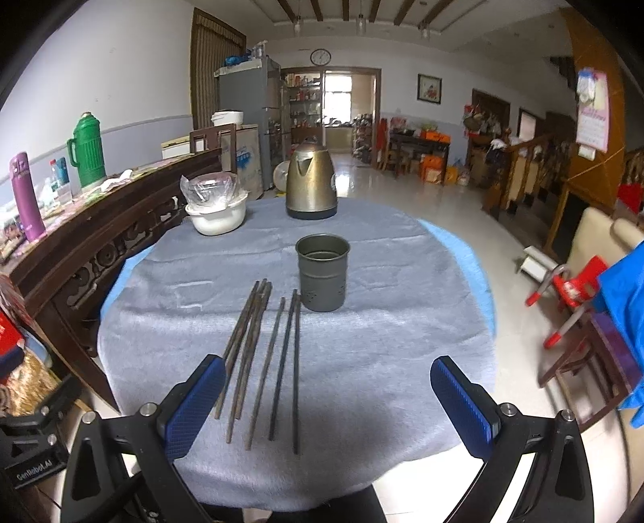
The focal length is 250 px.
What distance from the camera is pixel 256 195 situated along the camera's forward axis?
255.6 cm

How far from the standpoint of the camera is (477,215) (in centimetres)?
253.8

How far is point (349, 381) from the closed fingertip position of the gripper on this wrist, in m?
0.19

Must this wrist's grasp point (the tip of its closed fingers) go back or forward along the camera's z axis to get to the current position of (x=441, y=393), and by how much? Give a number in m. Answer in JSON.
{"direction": "back", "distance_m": 0.039}

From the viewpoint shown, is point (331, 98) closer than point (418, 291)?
No

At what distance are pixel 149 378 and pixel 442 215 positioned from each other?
2.78 meters

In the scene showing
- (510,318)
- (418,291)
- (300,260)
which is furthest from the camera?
(510,318)

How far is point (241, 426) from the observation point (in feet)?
0.79

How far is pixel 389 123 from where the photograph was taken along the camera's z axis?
12.066 ft

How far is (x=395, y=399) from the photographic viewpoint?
0.27 m

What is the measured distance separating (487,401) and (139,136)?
2.29 m

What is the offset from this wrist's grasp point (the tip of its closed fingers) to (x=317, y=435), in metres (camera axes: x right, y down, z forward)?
(-0.011, 0.131, 0.109)

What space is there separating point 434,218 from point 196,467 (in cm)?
266.9

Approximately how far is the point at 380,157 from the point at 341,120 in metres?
1.13

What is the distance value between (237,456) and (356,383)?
0.559 ft

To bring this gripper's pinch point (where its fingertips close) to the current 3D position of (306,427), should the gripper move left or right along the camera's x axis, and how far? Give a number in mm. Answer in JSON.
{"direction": "left", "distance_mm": 23}

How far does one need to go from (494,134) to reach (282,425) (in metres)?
5.63

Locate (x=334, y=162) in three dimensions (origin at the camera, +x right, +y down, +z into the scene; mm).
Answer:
(161, -2370, 4444)

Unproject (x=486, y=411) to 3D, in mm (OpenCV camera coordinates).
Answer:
(54, 43, 62)

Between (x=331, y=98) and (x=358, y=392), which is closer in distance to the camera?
(x=358, y=392)

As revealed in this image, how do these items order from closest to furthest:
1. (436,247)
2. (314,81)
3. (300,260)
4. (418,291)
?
(300,260)
(418,291)
(436,247)
(314,81)

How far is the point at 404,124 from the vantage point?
12.048 ft

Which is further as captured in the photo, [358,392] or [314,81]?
[314,81]

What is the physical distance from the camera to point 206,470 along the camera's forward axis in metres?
0.19

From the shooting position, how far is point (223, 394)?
0.892 feet

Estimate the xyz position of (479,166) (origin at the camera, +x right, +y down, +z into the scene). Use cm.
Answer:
(291.2, -221.7, 364.1)

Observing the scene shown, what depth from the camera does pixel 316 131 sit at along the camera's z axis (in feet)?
13.22
